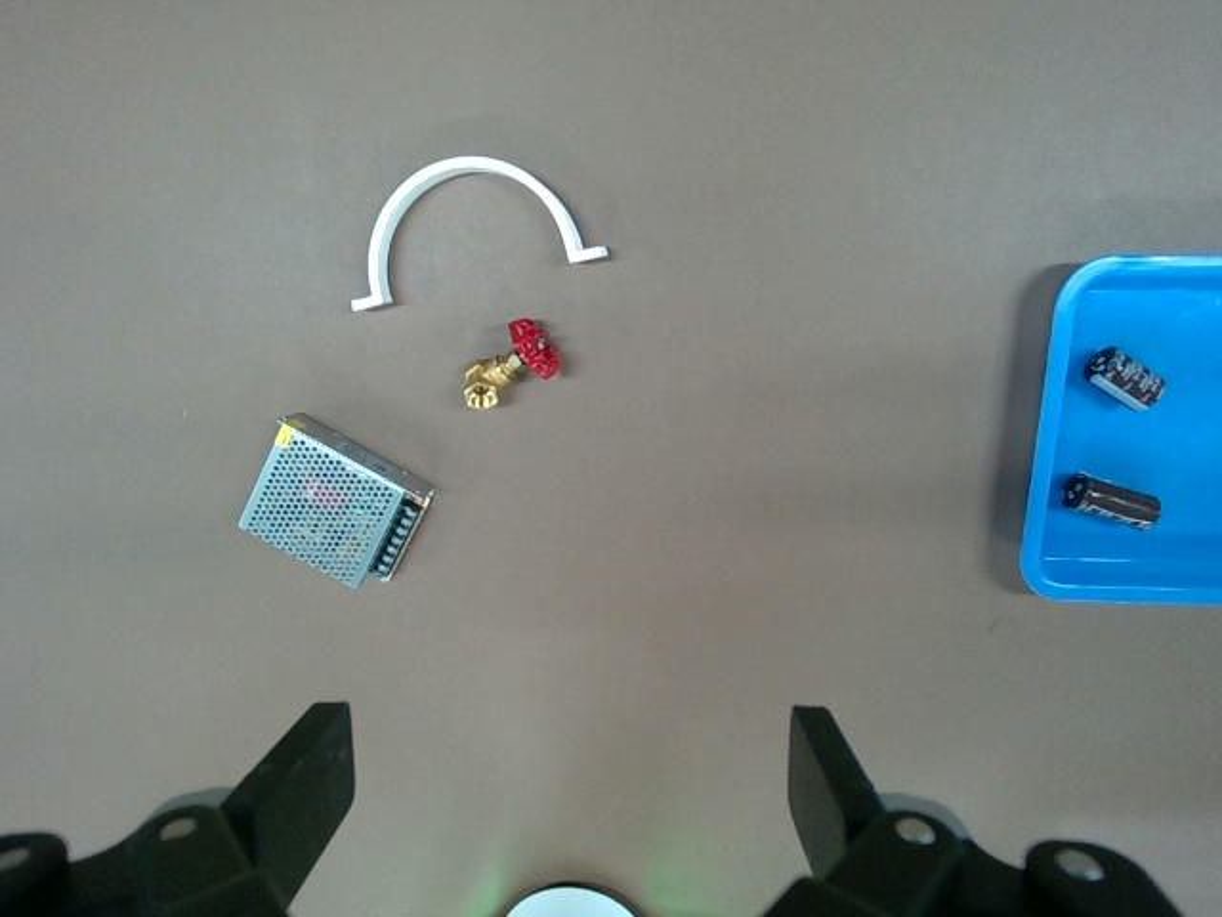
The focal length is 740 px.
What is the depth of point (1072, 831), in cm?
66.5
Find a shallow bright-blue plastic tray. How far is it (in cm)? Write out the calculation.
Location: (1148, 306)
Opposite edges: (1121, 256), (1121, 600)
Apparent size = 600 − 256 = 344 px
Real size ≈ 26.6 cm
Depth = focal length × real size ÷ apparent size = 740 × 26.6 ÷ 344 = 57.2 cm
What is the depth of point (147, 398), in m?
0.617
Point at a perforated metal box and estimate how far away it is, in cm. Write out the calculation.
Location: (333, 505)
Opposite edges: (264, 467), (407, 542)
Apparent size = √((407 − 264)² + (542 − 467)²) = 161 px
Real size ≈ 12.7 cm
Depth = focal length × real size ÷ apparent size = 740 × 12.7 ÷ 161 = 58.4 cm
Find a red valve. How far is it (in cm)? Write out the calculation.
Location: (531, 344)
Opposite edges: (515, 321), (555, 376)
Apparent size = √((555 − 515)² + (376 − 321)²) = 68 px
Real size ≈ 5.0 cm
Depth = focal length × real size ÷ apparent size = 740 × 5.0 ÷ 68 = 54.4 cm
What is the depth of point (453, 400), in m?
0.604
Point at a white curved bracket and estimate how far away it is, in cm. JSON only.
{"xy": [430, 176], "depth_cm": 54.5}
